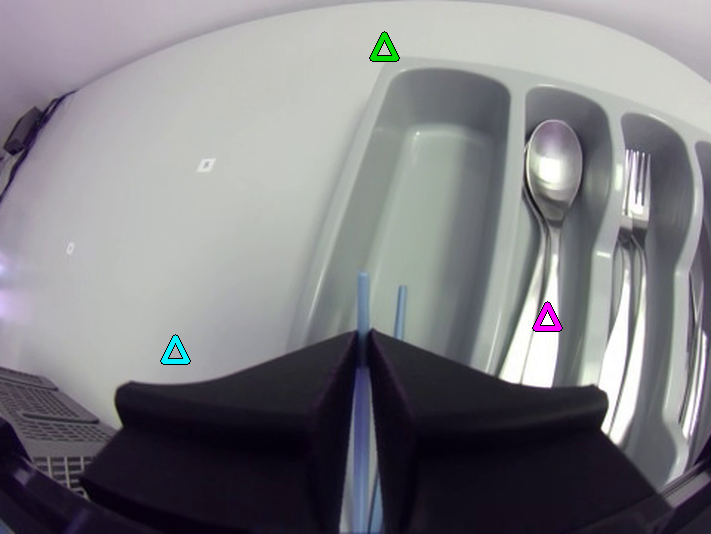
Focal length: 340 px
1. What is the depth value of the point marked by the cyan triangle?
9.0 in
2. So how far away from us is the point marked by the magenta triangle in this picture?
6.7 in
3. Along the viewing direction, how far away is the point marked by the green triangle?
11.1 in
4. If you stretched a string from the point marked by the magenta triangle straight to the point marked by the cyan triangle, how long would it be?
10.1 in
